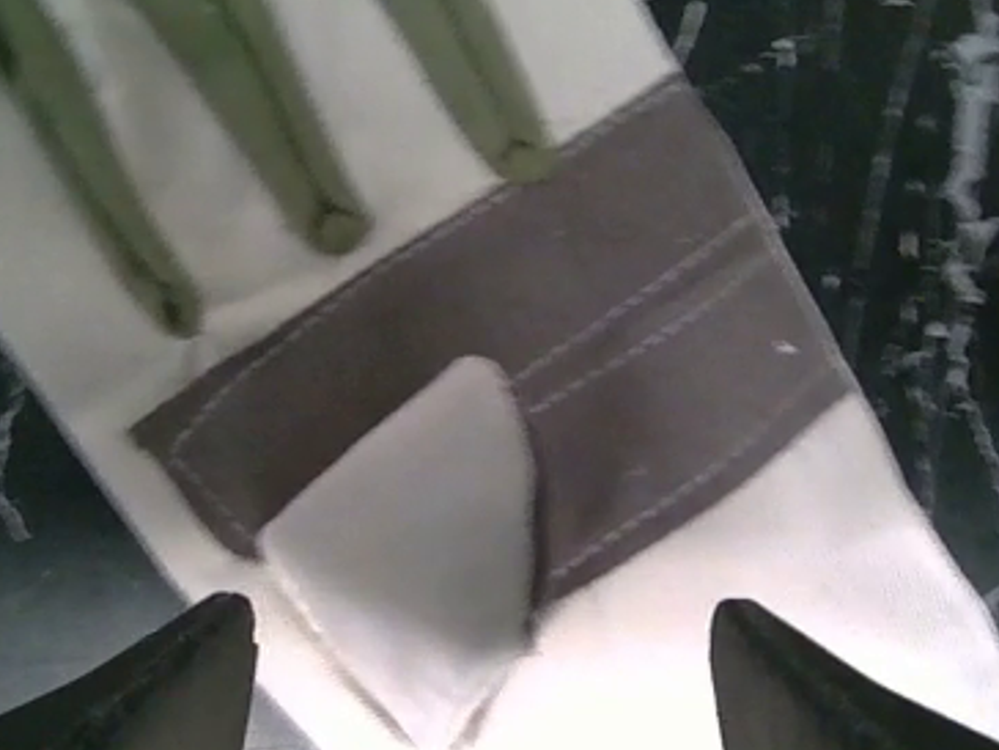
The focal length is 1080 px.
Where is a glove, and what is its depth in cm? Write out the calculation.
Location: (308, 149)
Edge pixels: (124, 513), (718, 133)
Apparent size = sqrt((718 - 124)^2 + (513 - 133)^2) = 705 px
Physical size: about 14.1 cm
Depth = focal length * physical size / apparent size = 1080 * 14.1 / 705 = 21.6 cm
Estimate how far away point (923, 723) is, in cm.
9.8
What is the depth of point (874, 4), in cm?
22.0
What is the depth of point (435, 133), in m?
0.202
